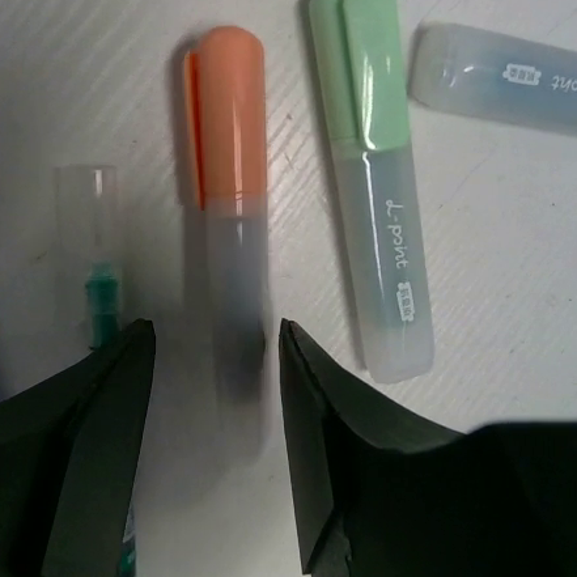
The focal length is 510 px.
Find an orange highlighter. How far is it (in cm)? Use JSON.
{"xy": [224, 68], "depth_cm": 12.5}
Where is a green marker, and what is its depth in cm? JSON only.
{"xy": [355, 20], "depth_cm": 13.2}
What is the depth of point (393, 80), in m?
0.139
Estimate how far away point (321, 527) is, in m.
0.079
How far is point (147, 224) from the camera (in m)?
0.145
